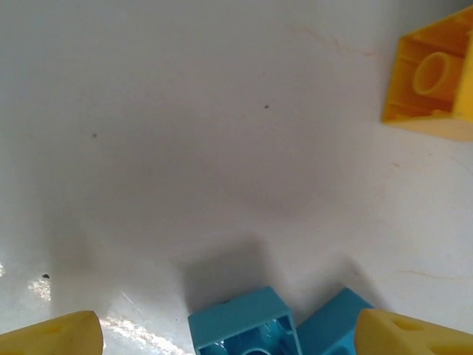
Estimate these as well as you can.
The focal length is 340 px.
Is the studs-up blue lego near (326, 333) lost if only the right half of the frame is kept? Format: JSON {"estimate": "no"}
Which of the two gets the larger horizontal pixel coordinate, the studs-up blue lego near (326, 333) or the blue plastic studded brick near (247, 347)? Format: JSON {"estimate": "the studs-up blue lego"}
